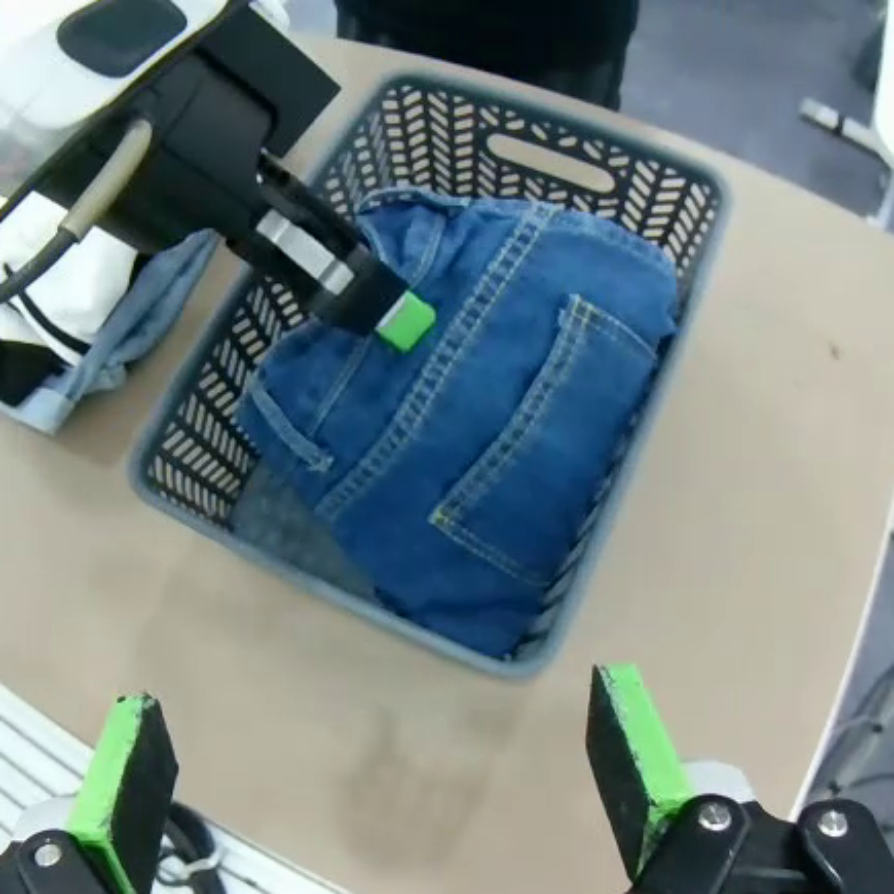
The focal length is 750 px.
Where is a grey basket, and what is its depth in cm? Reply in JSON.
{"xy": [428, 132], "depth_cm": 44.6}
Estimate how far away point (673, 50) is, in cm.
167.7
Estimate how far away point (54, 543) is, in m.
0.47
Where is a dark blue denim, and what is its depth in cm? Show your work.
Position in the image: (451, 459)
Endpoints: (360, 567), (538, 204)
Size in pixels = sqrt((538 - 360)^2 + (567 - 204)^2) = 404 px
Actual size: about 20.8 cm
Distance = focal length * actual size / size in pixels = 750 * 20.8 / 404 = 38.6 cm
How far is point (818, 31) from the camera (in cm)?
169.9
